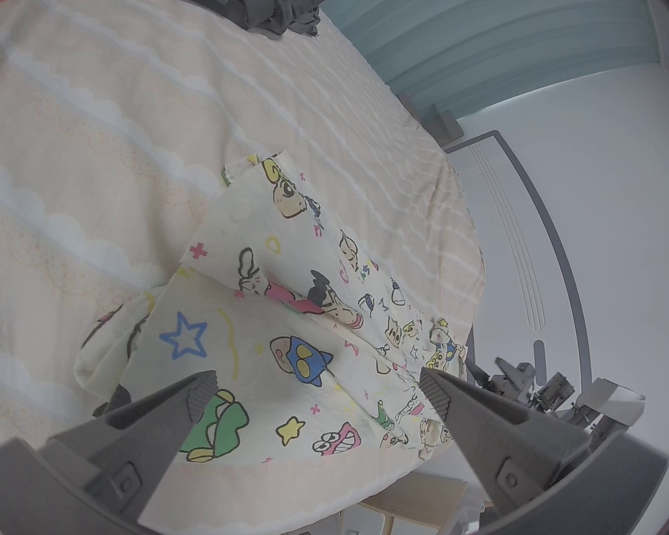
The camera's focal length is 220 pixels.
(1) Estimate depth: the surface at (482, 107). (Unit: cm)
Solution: 114.6 cm.
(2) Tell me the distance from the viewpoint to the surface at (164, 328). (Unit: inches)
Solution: 3.4 in.
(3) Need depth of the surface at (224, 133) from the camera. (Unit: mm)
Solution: 147 mm.
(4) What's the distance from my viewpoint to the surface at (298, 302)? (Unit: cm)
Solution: 13.8 cm.
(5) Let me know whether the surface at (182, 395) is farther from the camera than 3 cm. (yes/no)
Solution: Yes.
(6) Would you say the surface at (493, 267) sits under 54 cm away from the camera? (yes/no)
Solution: No.
